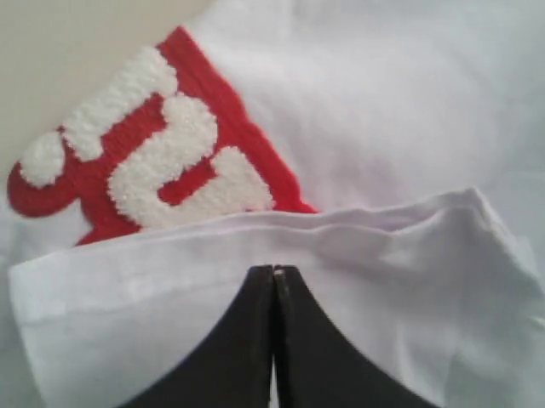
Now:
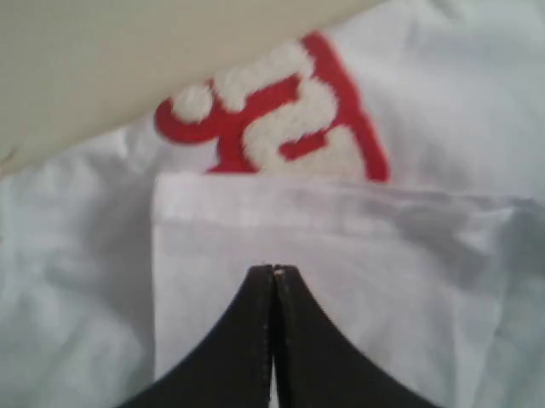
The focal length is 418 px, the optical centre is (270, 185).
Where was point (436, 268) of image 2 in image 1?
[373, 295]
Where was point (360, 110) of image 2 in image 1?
[247, 121]
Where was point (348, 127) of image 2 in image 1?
[237, 146]
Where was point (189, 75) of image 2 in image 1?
[27, 127]
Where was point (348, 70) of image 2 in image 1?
[222, 75]
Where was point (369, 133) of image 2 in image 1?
[262, 148]
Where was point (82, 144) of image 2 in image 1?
out of view
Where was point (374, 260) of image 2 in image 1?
hidden
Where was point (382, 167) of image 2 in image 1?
[287, 188]
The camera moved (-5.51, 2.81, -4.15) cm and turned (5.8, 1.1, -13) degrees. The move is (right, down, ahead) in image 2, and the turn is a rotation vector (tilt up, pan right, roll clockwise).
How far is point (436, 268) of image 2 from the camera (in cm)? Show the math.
In image 1: (373, 295)
Lens distortion: small
Corrected for the turn = (373, 295) rotated by (-5.8, -1.1, 13) degrees = (335, 361)
Shift in x = 335 − 436 = -101 px
Pixels from centre = 335 − 270 = 65 px
Depth = (focal length × move right − pixels from centre × move ahead) / shift = (418 × (-5.51) − 65 × (-4.15)) / (-101) = (-2303.18 − (-269.75)) / (-101) = -2033.43 / (-101) = 20.1 cm
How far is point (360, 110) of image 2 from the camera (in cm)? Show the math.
In image 1: (247, 121)
Lens distortion: small
Corrected for the turn = (247, 121) rotated by (-5.8, -1.1, 13) degrees = (249, 159)
Shift in x = 249 − 360 = -111 px
Pixels from centre = 249 − 270 = -21 px
Depth = (focal length × move right − pixels from centre × move ahead) / shift = (418 × (-5.51) − (-21) × (-4.15)) / (-111) = (-2303.18 − 87.15) / (-111) = -2390.33 / (-111) = 21.5 cm
